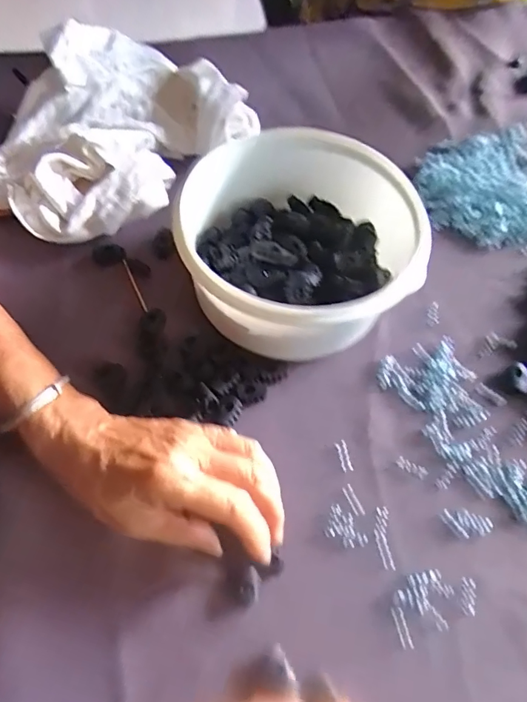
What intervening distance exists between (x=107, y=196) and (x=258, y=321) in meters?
0.181

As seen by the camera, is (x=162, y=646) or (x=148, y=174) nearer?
(x=162, y=646)

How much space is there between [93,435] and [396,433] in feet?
0.667

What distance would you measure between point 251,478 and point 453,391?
171 millimetres

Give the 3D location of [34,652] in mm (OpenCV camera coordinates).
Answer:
(-125, 165, 234)

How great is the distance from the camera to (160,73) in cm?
45.0

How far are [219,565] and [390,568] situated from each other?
105 mm

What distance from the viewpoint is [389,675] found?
25.3cm

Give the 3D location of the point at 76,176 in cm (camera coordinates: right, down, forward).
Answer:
(-15.1, -13.7, 38.3)

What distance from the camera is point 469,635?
0.872 feet

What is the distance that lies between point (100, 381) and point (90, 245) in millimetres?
122

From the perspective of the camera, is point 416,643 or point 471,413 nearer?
point 416,643

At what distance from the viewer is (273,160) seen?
0.374 m

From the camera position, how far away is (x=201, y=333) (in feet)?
1.166

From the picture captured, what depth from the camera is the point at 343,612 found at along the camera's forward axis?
26.9cm

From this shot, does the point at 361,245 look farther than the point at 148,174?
No

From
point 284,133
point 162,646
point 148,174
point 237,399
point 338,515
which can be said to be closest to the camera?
point 162,646

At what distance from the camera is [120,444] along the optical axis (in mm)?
254

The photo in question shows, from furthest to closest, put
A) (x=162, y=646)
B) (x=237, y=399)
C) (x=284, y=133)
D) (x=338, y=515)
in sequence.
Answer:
(x=284, y=133)
(x=237, y=399)
(x=338, y=515)
(x=162, y=646)

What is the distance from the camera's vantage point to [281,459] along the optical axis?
0.313 metres

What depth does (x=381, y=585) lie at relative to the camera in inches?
10.97

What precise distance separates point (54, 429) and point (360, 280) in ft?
0.730

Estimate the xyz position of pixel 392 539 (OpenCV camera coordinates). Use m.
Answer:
(0.080, 0.119, 0.292)
